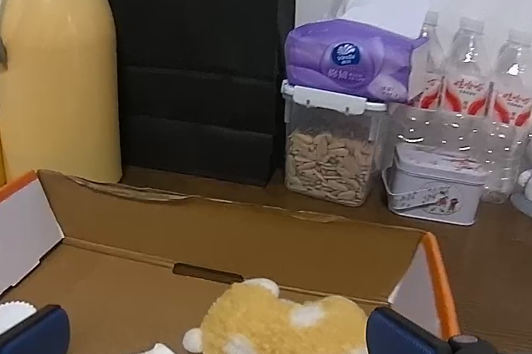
Would cropping away the left half of this picture keep the yellow thermos jug @ (52, 42) in view?
Answer:
no
If the wrist camera were aimed at the yellow thermos jug @ (52, 42), which way should it pan to aim at the food jar @ (336, 133), left or right?
Answer:
right
